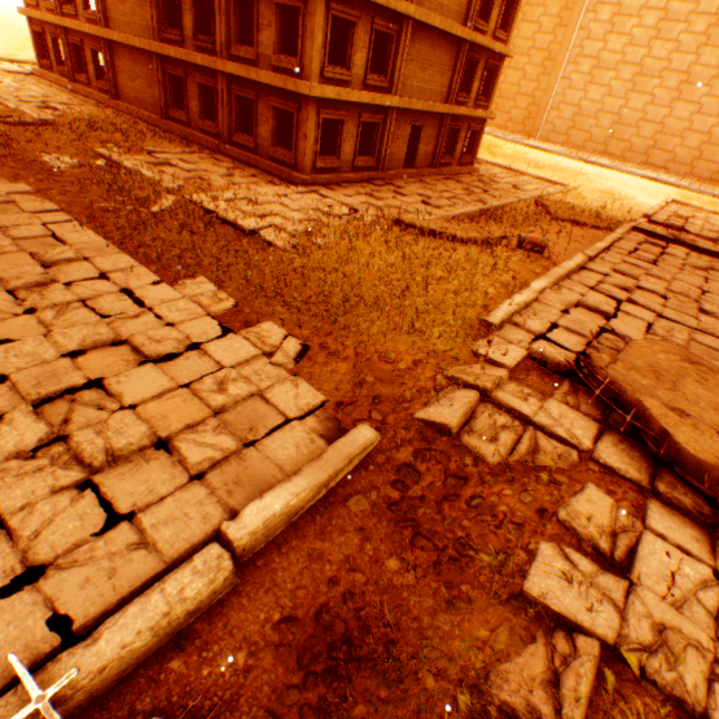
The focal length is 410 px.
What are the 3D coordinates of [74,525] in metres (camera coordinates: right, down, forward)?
(-3.08, 1.81, 4.59)

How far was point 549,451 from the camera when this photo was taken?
5802 mm

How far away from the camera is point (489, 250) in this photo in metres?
12.5

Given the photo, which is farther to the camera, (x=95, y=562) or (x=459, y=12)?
(x=459, y=12)

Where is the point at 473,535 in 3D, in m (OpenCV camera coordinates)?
(1.39, 2.14, 4.92)

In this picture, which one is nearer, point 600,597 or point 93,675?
point 93,675

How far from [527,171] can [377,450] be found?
3268cm

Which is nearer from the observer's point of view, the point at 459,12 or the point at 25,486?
the point at 25,486

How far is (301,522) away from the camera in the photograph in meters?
5.20

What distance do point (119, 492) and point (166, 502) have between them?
57cm

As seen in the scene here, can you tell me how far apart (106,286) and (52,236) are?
9.86 ft

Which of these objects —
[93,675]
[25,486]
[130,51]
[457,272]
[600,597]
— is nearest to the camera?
[93,675]

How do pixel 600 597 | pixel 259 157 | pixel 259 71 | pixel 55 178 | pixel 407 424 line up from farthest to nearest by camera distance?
pixel 259 157
pixel 259 71
pixel 55 178
pixel 407 424
pixel 600 597

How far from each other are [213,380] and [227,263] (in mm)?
4763

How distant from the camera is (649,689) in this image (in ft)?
11.2

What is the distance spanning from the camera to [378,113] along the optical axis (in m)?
18.5

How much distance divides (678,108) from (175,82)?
42.8 metres

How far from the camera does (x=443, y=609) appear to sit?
4.24m

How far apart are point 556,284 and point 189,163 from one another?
14.7 m

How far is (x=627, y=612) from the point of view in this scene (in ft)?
12.7

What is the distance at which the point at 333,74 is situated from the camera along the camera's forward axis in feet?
51.4

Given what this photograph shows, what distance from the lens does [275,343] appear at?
8.00m

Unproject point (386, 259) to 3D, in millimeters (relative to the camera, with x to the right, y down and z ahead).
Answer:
(694, -2440, 10240)
